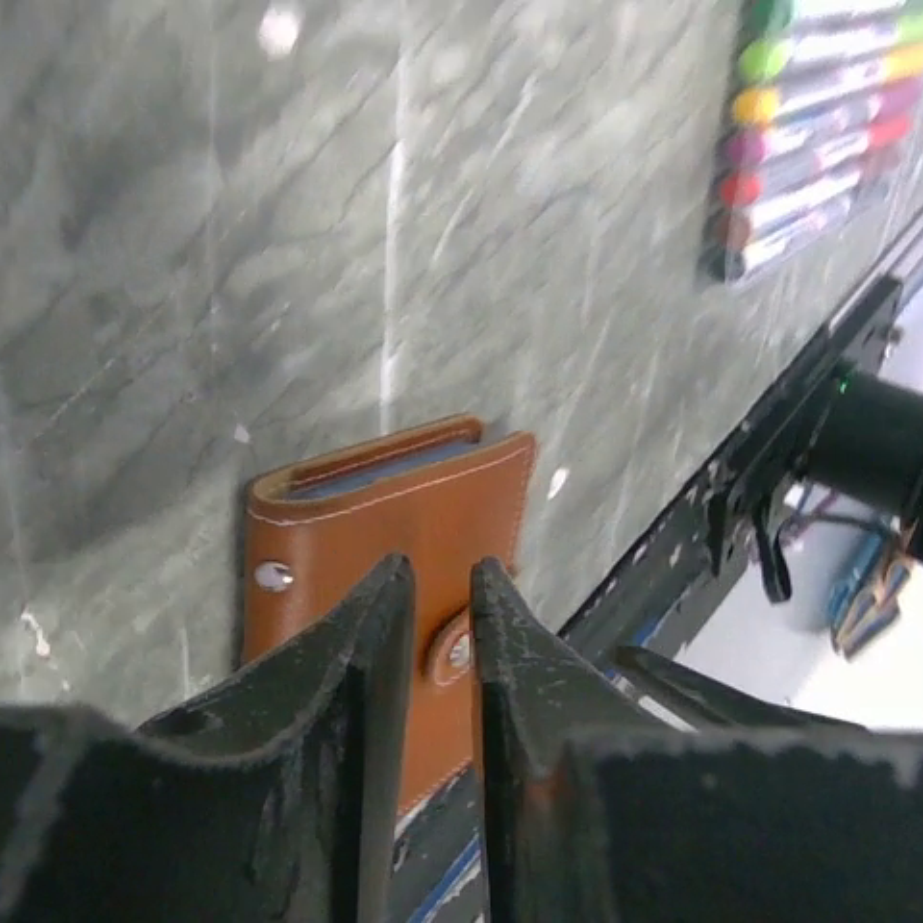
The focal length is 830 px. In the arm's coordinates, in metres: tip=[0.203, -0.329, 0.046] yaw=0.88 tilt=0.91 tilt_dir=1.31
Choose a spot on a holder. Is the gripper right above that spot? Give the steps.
Holder: pixel (381, 529)
Spot straight below the gripper: (340, 507)
Gap right in the picture ≈ 0.010 m
Gap up in the picture ≈ -0.010 m
Picture right, in the arm's axes = (cos(yaw), sin(yaw)) = (cos(0.88), sin(0.88)) = (0.637, 0.771)
Picture up, in the arm's axes = (-sin(yaw), cos(yaw)) = (-0.771, 0.637)
Move = gap right × picture right + gap up × picture up = 0.010 × (0.637, 0.771) + (-0.010) × (-0.771, 0.637) = (0.014, 0.001) m
Goal = tip + move = (0.203, -0.329) + (0.014, 0.001) = (0.217, -0.328) m
Length of the move = √(0.014² + 0.001²) = 0.014 m
Lined up (within 0.02 m)? 0.014 < 0.02, so yes
